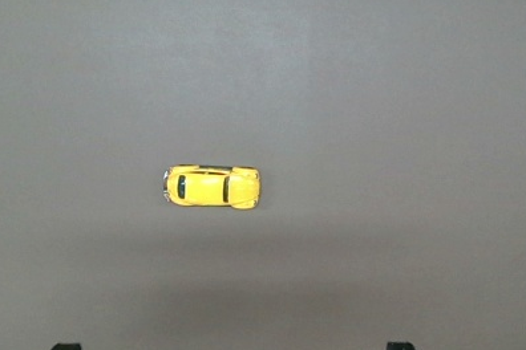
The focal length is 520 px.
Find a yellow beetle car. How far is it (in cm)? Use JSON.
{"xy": [191, 186], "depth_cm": 57.5}
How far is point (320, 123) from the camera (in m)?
0.609
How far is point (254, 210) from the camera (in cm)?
61.4
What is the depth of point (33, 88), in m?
0.594
